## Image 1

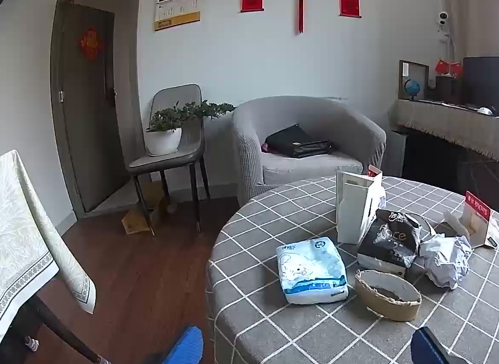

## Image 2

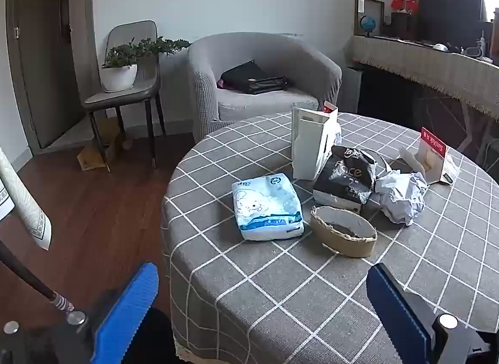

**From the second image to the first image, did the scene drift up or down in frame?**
down

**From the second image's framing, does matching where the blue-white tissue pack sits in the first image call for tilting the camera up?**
yes

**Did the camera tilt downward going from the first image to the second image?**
yes

